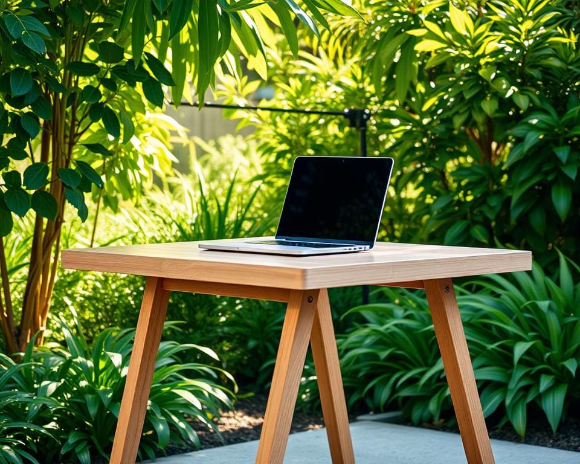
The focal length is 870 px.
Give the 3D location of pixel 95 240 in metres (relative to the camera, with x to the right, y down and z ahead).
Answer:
(-0.95, 0.04, 4.27)

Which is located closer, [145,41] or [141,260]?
[141,260]

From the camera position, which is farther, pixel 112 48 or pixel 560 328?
pixel 560 328

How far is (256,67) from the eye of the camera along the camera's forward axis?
307 centimetres

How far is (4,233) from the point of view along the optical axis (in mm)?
2699

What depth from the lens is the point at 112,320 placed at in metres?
3.92

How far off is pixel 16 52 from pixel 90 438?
1.23 meters

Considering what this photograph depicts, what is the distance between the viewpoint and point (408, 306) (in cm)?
370

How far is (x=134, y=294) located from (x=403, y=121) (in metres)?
1.48

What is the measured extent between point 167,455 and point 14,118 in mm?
1211

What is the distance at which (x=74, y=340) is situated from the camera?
3023 millimetres

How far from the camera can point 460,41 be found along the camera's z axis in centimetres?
358

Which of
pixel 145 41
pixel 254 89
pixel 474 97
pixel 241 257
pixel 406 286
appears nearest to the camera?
pixel 241 257

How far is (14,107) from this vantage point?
8.89ft

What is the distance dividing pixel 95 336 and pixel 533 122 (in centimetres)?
211

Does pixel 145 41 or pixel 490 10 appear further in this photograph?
pixel 490 10

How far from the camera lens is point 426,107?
3936 millimetres

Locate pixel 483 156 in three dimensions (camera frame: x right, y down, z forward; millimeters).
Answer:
(926, -363, 4156)

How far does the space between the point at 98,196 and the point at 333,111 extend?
132 centimetres

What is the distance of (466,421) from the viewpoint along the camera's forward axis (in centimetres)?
230

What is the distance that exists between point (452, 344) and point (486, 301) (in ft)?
3.77

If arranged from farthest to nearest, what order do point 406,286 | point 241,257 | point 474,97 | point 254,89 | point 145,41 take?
point 254,89 > point 474,97 > point 145,41 > point 406,286 > point 241,257

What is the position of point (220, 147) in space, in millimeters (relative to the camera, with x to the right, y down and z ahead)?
(-723, -880, 9008)
